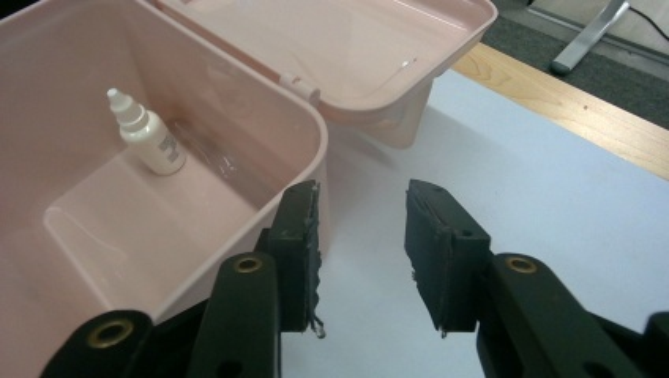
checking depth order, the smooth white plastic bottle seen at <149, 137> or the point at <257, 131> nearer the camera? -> the point at <257, 131>
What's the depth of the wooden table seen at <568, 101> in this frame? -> 34.3 cm
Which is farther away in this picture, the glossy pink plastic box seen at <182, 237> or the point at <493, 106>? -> the point at <493, 106>
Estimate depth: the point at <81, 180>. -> 29.1 cm
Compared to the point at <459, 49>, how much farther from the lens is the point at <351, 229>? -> 5.4 cm
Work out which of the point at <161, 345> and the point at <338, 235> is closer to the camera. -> the point at <161, 345>
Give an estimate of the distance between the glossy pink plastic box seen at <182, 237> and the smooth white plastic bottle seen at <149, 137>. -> 7.9 cm
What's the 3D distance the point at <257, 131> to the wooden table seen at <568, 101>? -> 31.5 cm
